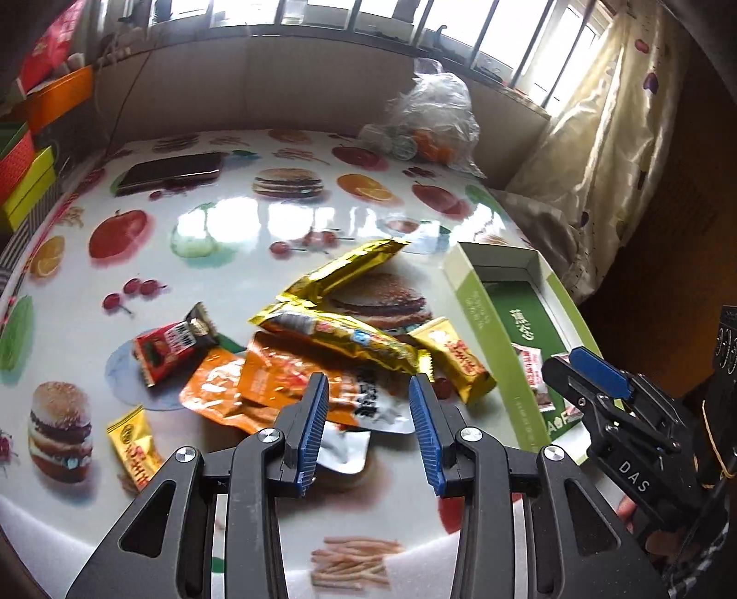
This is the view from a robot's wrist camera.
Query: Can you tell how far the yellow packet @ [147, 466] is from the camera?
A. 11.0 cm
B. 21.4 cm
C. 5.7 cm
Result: A
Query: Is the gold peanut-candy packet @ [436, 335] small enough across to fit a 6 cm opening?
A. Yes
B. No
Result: A
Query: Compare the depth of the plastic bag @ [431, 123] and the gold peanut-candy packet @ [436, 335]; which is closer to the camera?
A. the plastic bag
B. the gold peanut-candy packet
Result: B
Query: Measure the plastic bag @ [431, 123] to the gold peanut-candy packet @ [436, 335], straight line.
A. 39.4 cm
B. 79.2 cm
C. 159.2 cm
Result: A
